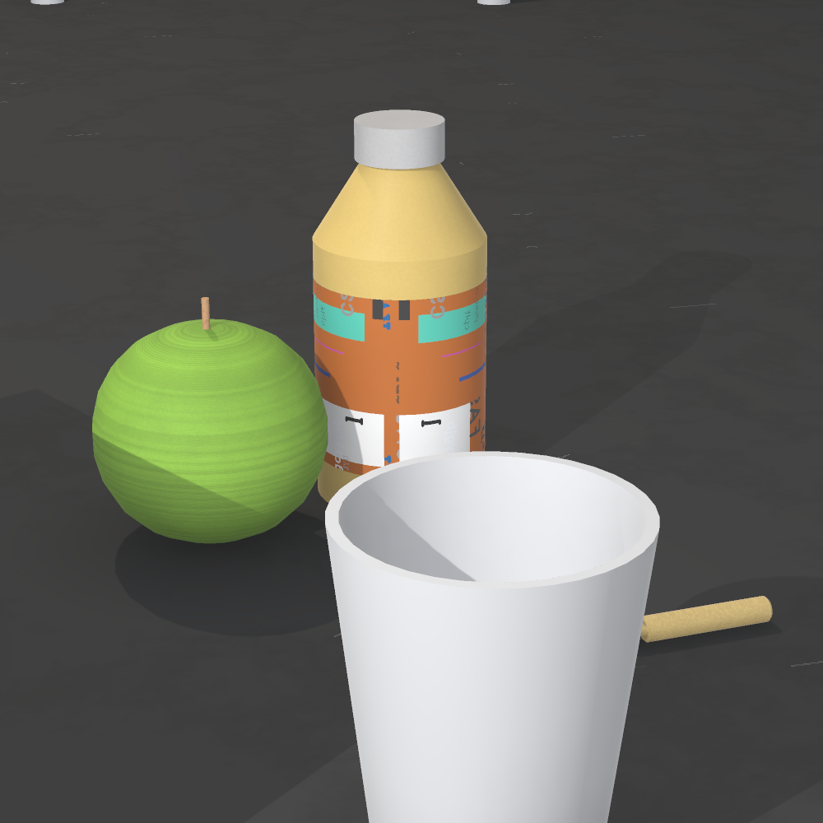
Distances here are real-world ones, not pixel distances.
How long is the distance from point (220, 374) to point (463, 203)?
104mm

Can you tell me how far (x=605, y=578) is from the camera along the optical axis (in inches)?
16.01

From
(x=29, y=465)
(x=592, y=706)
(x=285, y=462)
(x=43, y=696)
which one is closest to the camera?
(x=592, y=706)

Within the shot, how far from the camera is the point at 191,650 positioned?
577mm

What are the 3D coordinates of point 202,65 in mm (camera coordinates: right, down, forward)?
(-150, -249, 1405)

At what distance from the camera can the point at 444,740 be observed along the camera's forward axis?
41.9cm

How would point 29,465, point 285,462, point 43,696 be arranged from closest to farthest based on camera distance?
point 43,696
point 285,462
point 29,465

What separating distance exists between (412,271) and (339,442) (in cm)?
6.8

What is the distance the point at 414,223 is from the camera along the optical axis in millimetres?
634

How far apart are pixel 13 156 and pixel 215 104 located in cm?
17.8

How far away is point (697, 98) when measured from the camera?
4.254 feet

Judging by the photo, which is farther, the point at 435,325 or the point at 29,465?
the point at 29,465

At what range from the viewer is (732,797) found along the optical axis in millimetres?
502

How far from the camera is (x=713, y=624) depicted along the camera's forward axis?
583 mm

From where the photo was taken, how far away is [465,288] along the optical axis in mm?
644

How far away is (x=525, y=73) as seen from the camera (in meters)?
1.375

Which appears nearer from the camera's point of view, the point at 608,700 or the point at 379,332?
the point at 608,700

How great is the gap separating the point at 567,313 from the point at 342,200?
245 mm

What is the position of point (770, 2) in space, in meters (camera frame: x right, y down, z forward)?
(0.305, -0.347, 1.658)

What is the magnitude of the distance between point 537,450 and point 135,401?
17.2cm

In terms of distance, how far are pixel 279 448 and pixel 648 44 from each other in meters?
0.934

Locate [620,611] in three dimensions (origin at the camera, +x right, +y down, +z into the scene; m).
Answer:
(0.044, 0.042, 0.415)
